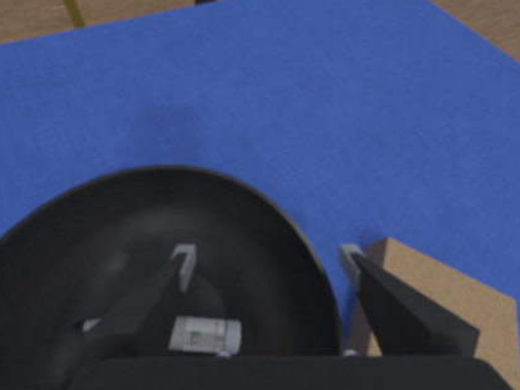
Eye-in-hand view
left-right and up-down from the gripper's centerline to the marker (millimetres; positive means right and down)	[-39, 45]
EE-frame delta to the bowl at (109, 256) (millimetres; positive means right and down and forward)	[-101, 15, 21]
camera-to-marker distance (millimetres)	147
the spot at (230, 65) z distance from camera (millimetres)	297
